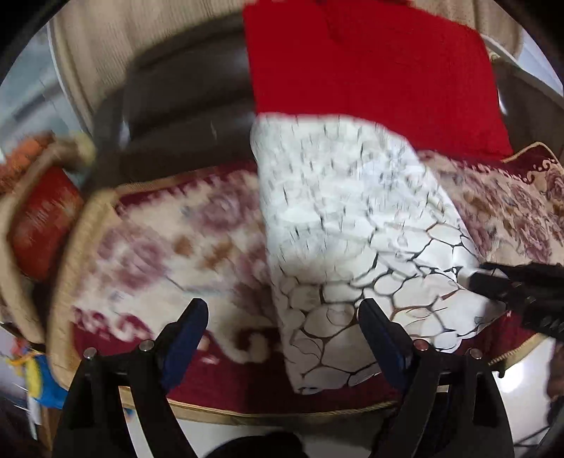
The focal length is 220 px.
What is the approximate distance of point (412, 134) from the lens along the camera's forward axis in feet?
1.276

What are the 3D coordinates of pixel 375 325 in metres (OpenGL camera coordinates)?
(0.043, -0.038, -0.087)

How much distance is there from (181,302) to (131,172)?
0.474m

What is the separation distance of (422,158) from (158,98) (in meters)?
0.699

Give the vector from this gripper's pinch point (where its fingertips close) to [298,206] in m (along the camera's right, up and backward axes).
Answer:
(0.016, 0.066, -0.065)

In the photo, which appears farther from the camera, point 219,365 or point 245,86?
point 245,86

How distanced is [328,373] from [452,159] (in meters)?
0.507

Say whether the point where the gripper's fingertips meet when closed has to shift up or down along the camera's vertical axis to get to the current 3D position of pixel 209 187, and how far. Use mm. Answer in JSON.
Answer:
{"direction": "up", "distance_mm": 146}

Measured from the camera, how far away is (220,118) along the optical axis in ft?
1.485

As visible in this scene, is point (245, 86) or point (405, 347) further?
point (245, 86)

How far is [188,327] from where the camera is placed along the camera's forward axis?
8.3 centimetres

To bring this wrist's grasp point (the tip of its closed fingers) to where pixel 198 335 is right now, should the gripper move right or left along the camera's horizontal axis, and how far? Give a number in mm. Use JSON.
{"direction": "left", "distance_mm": 40}

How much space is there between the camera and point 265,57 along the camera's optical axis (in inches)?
14.91

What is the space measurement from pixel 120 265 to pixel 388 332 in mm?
451

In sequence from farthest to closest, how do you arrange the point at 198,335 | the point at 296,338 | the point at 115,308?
1. the point at 115,308
2. the point at 296,338
3. the point at 198,335

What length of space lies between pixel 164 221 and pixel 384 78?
0.582 metres

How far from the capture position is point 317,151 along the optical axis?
0.809 ft

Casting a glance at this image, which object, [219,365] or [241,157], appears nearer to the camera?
[219,365]

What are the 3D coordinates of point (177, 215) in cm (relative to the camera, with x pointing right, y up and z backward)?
(-20.2, 5.2, -38.8)

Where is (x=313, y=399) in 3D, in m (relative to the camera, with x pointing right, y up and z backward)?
(0.035, -0.170, -0.186)

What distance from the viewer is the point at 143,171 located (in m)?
0.495

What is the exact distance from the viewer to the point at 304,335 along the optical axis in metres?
0.135

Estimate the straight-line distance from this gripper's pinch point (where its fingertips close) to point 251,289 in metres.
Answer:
0.147

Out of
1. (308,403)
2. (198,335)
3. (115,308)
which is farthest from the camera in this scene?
(115,308)

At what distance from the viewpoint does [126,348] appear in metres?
0.235

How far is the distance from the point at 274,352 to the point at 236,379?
55 mm

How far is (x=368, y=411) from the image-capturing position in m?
0.172
